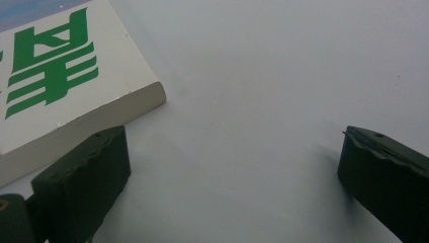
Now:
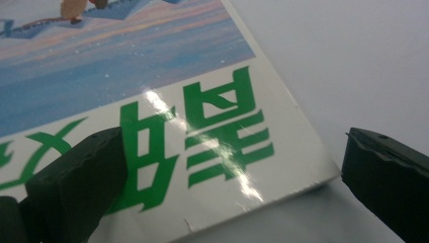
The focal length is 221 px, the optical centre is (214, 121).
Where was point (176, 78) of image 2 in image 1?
[9, 26]
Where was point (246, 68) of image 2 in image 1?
[84, 9]
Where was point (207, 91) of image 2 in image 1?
[41, 34]
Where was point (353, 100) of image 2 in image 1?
[198, 31]
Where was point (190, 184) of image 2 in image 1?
[8, 115]
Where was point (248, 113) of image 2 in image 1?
[79, 47]
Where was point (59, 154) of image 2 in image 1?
out of view
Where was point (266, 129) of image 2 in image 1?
[94, 57]
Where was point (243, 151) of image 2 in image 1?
[68, 78]
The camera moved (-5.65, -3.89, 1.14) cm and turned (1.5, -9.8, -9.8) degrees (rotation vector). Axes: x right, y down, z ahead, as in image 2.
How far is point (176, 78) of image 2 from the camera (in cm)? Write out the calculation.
In image 1: (9, 26)
Lens distortion: small
With the camera's turn undone = (9, 26) rotated by (-1.5, 9.8, 9.8) degrees = (87, 18)
Disparity in x = 87 - 176 = -89 px
Pixels from centre = 87 - 214 = -127 px
Depth = (focal length × move right - pixels from centre × move ahead) / disparity = (221 × (-5.65) - (-127) × 1.14) / (-89) = (-1248.65 - (-144.78)) / (-89) = -1103.87 / (-89) = 12.4 cm
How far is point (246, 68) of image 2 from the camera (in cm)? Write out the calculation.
In image 1: (84, 9)
Lens distortion: small
With the camera's turn undone = (84, 9) rotated by (-1.5, 9.8, 9.8) degrees = (150, 8)
Disparity in x = 150 - 246 = -96 px
Pixels from centre = 150 - 214 = -64 px
Depth = (focal length × move right - pixels from centre × move ahead) / disparity = (221 × (-5.65) - (-64) × 1.14) / (-96) = (-1248.65 - (-72.96)) / (-96) = -1175.69 / (-96) = 12.2 cm
